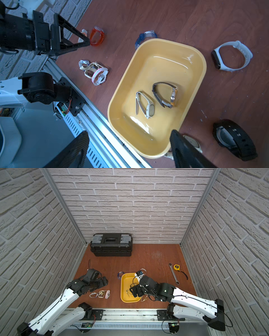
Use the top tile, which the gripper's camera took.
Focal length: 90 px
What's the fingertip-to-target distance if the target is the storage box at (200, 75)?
7.2 in.
